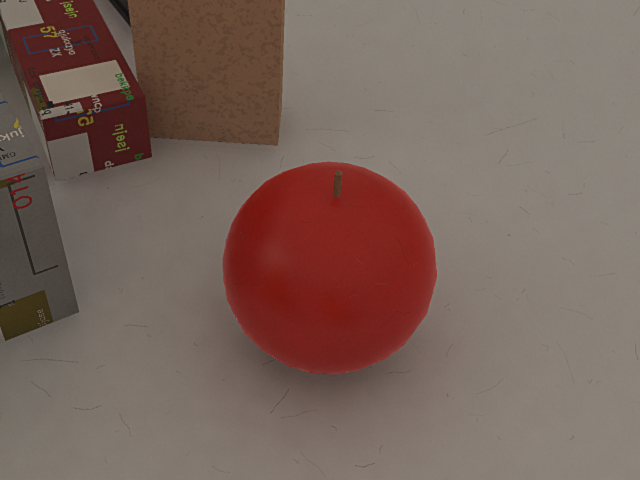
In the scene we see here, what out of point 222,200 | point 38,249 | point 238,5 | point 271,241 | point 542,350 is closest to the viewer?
point 271,241

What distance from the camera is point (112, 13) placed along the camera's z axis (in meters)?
0.48

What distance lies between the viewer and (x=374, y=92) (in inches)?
17.45

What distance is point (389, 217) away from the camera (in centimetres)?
28.0

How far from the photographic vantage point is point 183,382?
1.021 feet

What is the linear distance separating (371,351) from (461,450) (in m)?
0.05

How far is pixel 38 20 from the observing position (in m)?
0.41

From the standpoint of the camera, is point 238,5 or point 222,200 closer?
point 238,5

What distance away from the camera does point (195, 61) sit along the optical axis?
0.37 m

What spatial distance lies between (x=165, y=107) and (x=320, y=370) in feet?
0.54

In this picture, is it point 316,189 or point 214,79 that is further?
point 214,79

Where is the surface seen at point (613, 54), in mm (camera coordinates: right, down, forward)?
(170, -107, 482)

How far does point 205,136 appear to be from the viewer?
1.328 ft

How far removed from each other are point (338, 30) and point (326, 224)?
24.0 cm

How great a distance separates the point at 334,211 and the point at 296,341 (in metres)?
0.04

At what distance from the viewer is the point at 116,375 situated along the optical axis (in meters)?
0.31

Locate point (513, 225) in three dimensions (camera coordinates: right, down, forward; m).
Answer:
(0.088, -0.007, 0.379)

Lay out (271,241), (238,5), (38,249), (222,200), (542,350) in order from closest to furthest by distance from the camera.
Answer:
(271,241)
(38,249)
(542,350)
(238,5)
(222,200)

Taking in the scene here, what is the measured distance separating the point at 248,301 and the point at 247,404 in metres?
0.05

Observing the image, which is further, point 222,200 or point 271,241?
point 222,200

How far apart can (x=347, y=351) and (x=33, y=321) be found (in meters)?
0.13

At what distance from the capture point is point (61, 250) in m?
0.30

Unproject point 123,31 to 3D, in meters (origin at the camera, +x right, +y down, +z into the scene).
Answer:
(-0.111, -0.118, 0.469)
